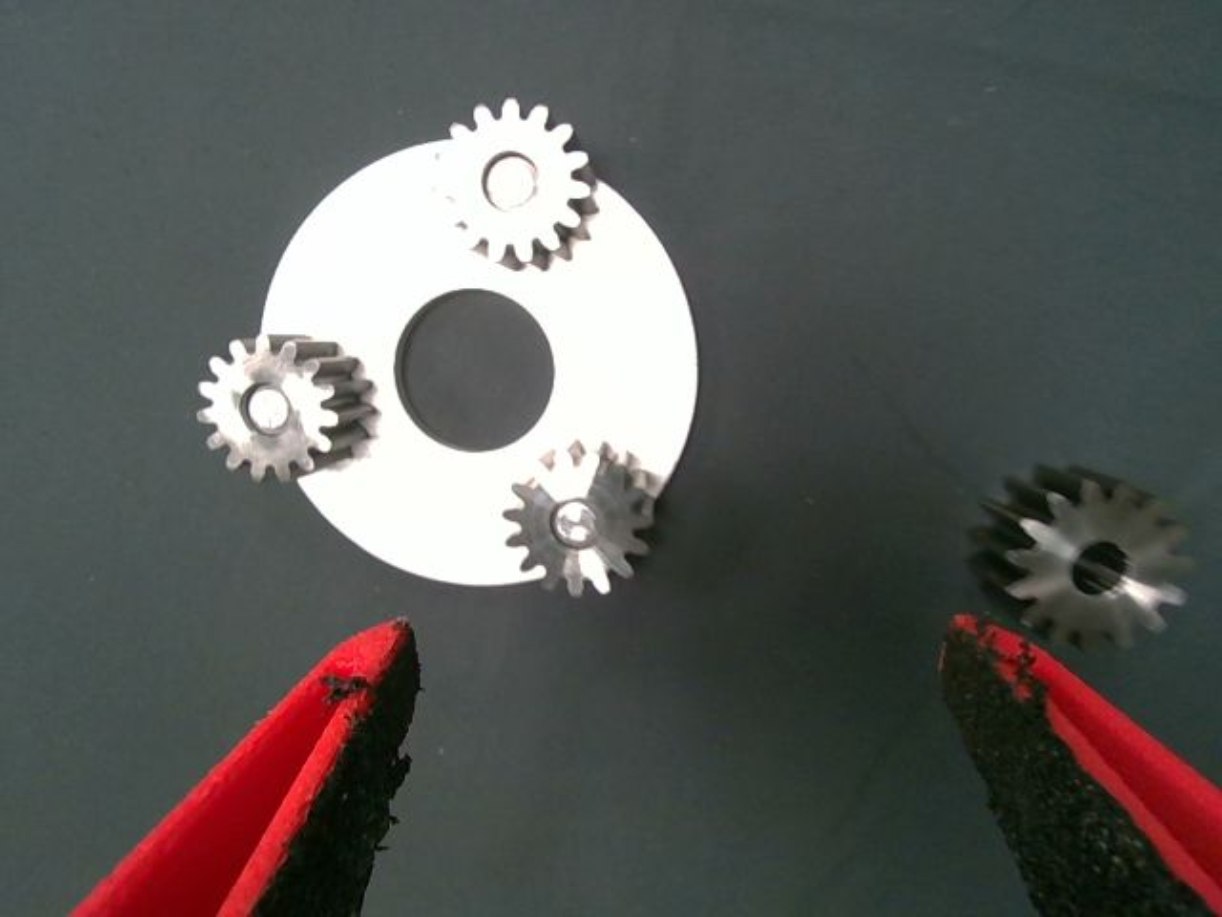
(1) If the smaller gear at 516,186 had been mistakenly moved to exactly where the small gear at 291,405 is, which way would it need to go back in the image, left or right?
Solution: Right.
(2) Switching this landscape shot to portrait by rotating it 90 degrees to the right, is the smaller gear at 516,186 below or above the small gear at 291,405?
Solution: Below.
